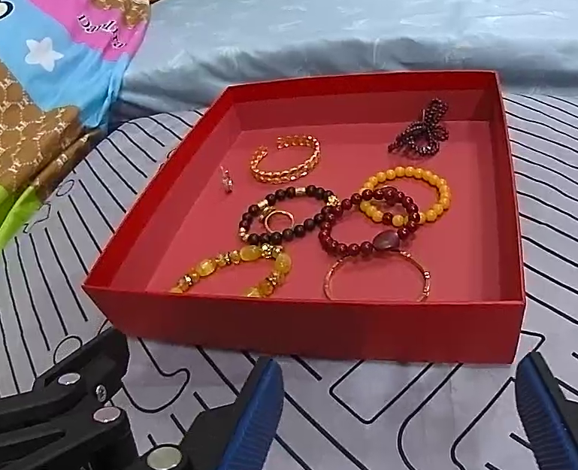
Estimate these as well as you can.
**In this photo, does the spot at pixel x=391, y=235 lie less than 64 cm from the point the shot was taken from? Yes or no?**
Yes.

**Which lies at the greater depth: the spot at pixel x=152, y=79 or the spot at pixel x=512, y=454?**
The spot at pixel x=152, y=79.

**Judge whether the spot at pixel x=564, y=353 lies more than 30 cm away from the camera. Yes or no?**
No.

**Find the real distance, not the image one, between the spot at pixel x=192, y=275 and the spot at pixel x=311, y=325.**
12 cm.

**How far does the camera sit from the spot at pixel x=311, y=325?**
22 cm.

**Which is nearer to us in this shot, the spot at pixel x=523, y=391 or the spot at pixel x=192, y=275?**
The spot at pixel x=523, y=391.

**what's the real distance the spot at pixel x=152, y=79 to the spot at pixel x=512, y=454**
58 cm.

